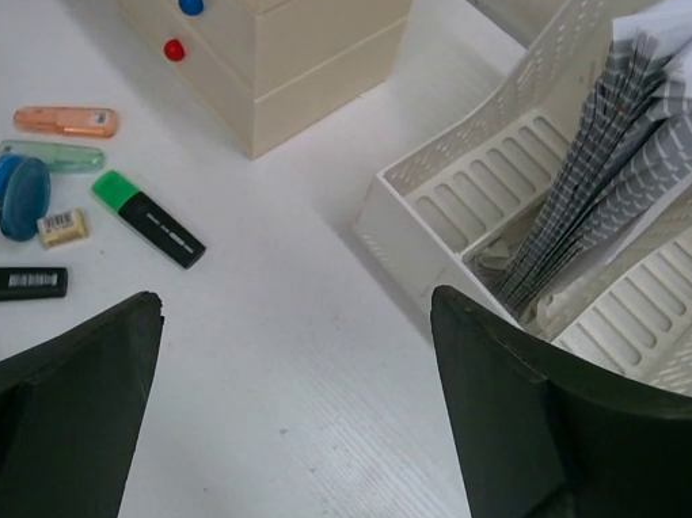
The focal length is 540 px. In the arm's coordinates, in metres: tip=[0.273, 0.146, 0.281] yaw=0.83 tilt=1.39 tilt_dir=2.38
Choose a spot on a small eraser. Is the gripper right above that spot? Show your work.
Small eraser: at (57, 228)
Spot straight below the gripper: (255, 442)
Gap right in the picture ≈ -0.160 m
Gap up in the picture ≈ 0.150 m
Picture right, in the arm's axes = (cos(yaw), sin(yaw)) = (cos(0.83), sin(0.83)) = (0.675, 0.738)
Picture up, in the arm's axes = (-sin(yaw), cos(yaw)) = (-0.738, 0.675)
Move = gap right × picture right + gap up × picture up = -0.160 × (0.675, 0.738) + 0.150 × (-0.738, 0.675) = (-0.219, -0.017) m
New position = tip + move = (0.273, 0.146) + (-0.219, -0.017) = (0.054, 0.129) m
Distance to move = √((-0.219)² + (-0.017)²) = 0.220 m
Lined up (within 0.02 m)? 0.220 ≥ 0.02, so no
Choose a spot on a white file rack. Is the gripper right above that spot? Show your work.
White file rack: at (660, 319)
Spot straight below the gripper: (255, 442)
Gap right in the picture ≈ 0.336 m
Gap up in the picture ≈ 0.100 m
Picture right, in the arm's axes = (cos(yaw), sin(yaw)) = (cos(0.83), sin(0.83)) = (0.675, 0.738)
Picture up, in the arm's axes = (-sin(yaw), cos(yaw)) = (-0.738, 0.675)
Move = gap right × picture right + gap up × picture up = 0.336 × (0.675, 0.738) + 0.100 × (-0.738, 0.675) = (0.153, 0.315) m
New position = tip + move = (0.273, 0.146) + (0.153, 0.315) = (0.426, 0.461) m
Distance to move = √(0.153² + 0.315²) = 0.350 m
Lined up (within 0.02 m)? 0.350 ≥ 0.02, so no
